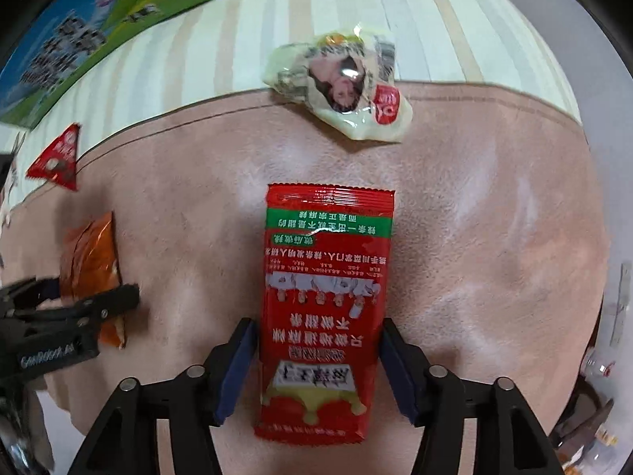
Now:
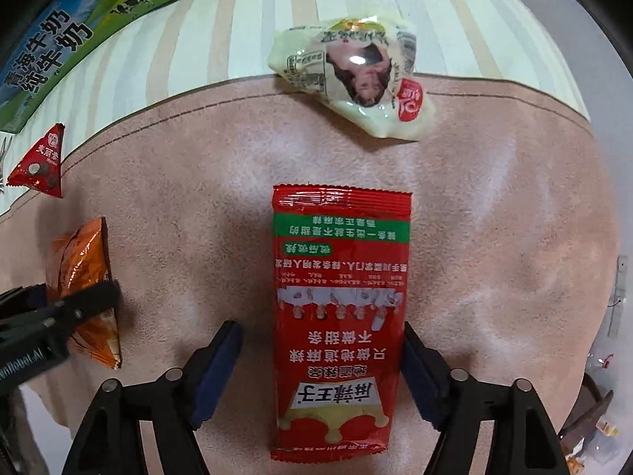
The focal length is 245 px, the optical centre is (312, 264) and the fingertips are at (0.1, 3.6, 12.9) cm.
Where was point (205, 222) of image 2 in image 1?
[207, 215]
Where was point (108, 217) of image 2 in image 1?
[119, 210]
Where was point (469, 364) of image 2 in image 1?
[454, 361]
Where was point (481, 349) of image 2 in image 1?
[465, 345]
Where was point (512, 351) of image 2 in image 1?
[496, 349]
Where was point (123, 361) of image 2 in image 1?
[127, 341]
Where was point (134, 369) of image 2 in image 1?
[139, 349]
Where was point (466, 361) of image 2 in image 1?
[451, 358]
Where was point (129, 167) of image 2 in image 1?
[143, 166]
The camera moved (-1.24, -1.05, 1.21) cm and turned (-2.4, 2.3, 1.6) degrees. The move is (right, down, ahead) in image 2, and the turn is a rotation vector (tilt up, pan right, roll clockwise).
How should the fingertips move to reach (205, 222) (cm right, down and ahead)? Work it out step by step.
Match in image 1: (207, 215)
Lens distortion: small
Corrected for the turn = (207, 215) rotated by (2.4, -2.3, -1.6) degrees = (193, 206)
Shift in y = 206 − 222 = -16 px
Pixels from centre = 206 − 264 = -58 px
Depth = (focal length × move down − pixels from centre × move ahead) / shift = (245 × (-1.05) − (-58) × 1.21) / (-16) = (-257.25 − (-70.18)) / (-16) = -187.07 / (-16) = 11.7 cm
Right of the camera ≈ -5.6 cm
Down from the camera ≈ -2.2 cm
Offset = (right, down, depth) − fingertips = (-5.6, -2.2, 11.7) − (0.1, 3.6, 12.9) = (-5.7, -5.8, -1.2) cm
Between the fingers? no
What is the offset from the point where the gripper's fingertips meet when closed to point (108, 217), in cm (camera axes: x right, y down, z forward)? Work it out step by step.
Match in image 1: (119, 210)
Lens distortion: too large to triangulate
Depth by eye ≈ 11.8 cm
Right of the camera ≈ -13.5 cm
Down from the camera ≈ -3.1 cm
Offset = (right, down, depth) − fingertips = (-13.5, -3.1, 11.8) − (0.1, 3.6, 12.9) = (-13.6, -6.7, -1.1) cm
Between the fingers? no
